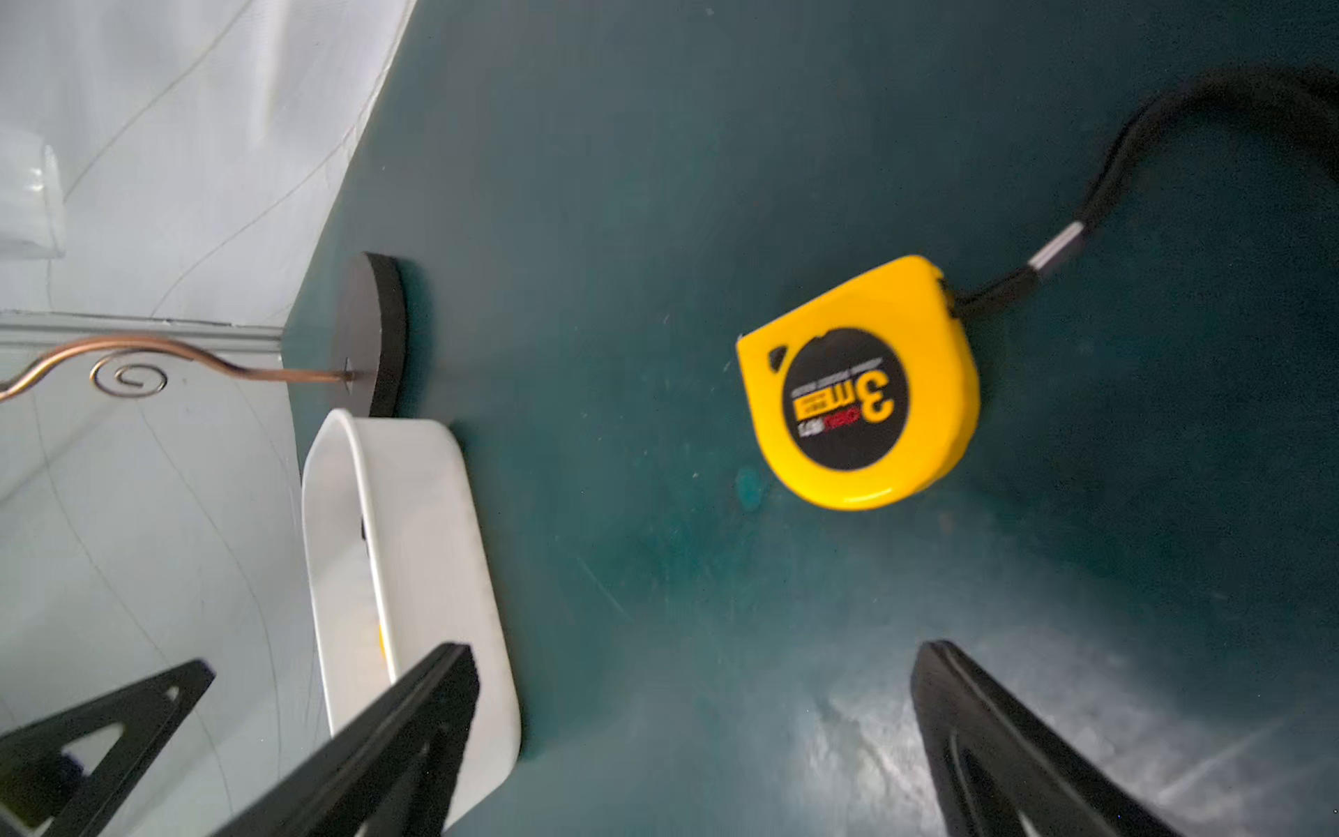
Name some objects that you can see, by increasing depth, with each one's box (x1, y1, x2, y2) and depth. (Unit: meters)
1. yellow tape measure: [736, 256, 979, 511]; 0.119 m
2. white plastic container: [302, 409, 520, 826]; 0.261 m
3. copper wire stand: [0, 253, 405, 417]; 0.394 m

